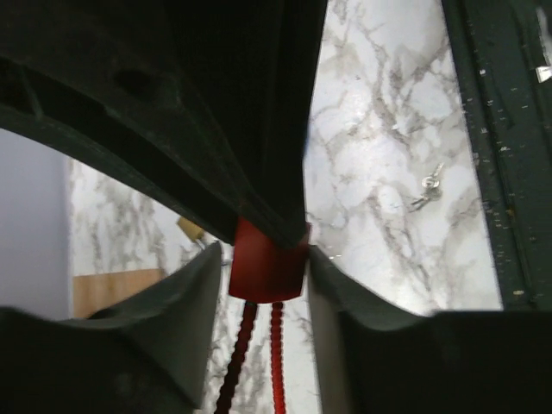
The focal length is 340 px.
depth check: the spot at pixel (403, 332) vs the spot at pixel (417, 104), which is farther The spot at pixel (417, 104)
I'd like to know the distance between the spot at pixel (417, 104) and the spot at pixel (366, 50). Approximately 4 in
Which one is more in the foreground, the spot at pixel (418, 120) or the spot at pixel (221, 82)? The spot at pixel (221, 82)
What's the camera depth reading for the spot at pixel (320, 175)? Approximately 17 in
So how far is the spot at pixel (526, 55) from the spot at pixel (418, 120)? Approximately 5 in
